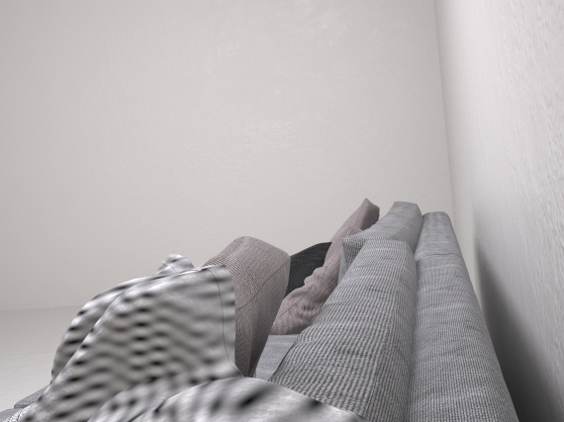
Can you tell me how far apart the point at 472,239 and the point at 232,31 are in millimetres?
3794

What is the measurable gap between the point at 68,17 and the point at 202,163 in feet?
5.25

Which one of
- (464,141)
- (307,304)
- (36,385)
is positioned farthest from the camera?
(36,385)

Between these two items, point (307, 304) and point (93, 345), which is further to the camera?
point (307, 304)

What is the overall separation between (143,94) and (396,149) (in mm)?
2024

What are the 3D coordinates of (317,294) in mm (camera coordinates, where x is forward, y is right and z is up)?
(2503, 100, -235)

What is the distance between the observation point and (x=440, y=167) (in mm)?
6533

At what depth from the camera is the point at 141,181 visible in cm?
693

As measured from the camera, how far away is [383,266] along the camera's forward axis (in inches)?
56.3

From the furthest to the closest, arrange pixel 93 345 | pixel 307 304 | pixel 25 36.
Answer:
pixel 25 36, pixel 307 304, pixel 93 345

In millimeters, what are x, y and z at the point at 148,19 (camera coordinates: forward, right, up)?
(6840, -1047, 1509)

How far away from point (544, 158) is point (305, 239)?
5.69m

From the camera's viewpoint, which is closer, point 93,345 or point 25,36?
point 93,345

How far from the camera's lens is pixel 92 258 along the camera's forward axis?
703cm

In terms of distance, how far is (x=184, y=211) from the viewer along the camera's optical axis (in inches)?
271

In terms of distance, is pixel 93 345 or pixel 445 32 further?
pixel 445 32

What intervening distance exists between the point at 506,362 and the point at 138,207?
5.12 m

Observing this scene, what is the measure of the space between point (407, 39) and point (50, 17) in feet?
9.31

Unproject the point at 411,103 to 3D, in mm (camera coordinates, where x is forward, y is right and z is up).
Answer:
(6543, 971, 812)

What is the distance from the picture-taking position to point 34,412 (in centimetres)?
70

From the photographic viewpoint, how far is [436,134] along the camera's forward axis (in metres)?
6.53

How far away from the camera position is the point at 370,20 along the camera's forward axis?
6.56m

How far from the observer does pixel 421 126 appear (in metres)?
6.54
